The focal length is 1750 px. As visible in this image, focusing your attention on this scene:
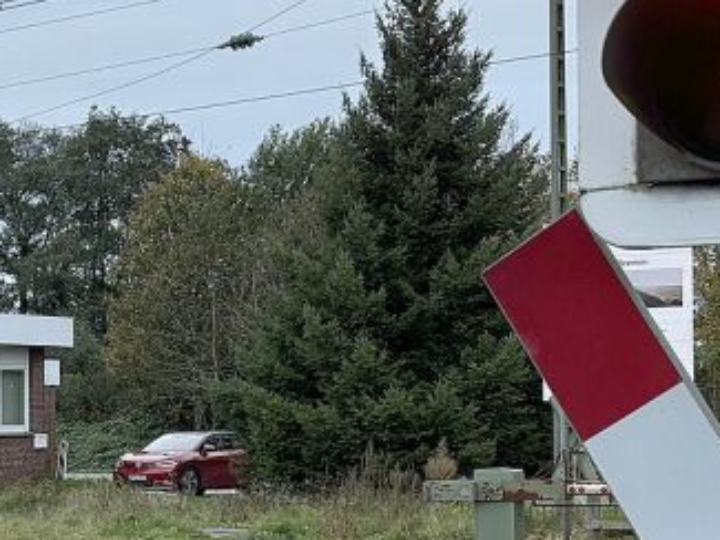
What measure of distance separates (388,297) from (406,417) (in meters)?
2.62

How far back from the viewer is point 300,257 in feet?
114

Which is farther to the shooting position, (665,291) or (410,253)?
(410,253)

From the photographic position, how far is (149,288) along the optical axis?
166 feet

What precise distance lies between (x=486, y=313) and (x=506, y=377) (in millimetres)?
1553

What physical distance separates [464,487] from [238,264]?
23.2m

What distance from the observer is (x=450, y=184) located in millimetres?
35147

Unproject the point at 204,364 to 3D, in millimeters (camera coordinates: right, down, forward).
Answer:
(-4476, 2719, 50347)

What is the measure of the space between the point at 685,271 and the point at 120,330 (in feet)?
99.1

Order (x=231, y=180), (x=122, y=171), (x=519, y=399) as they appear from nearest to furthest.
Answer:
(x=519, y=399)
(x=231, y=180)
(x=122, y=171)

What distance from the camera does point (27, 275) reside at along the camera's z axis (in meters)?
70.0

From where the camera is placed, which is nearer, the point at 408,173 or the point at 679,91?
the point at 679,91

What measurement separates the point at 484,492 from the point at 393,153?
1330 cm

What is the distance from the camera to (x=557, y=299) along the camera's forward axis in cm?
256

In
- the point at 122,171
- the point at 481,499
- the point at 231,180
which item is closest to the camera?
the point at 481,499

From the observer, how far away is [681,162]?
243cm

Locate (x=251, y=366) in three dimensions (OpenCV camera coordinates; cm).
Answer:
(-216, 192, 3478)

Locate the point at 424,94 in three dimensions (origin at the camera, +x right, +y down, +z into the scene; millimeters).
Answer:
(1240, -3483, 35256)

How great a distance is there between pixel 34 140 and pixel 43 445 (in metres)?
36.9

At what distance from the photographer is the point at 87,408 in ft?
195

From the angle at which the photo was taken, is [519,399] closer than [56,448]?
Yes

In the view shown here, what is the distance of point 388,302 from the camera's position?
34.4 meters

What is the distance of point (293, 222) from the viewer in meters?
46.2
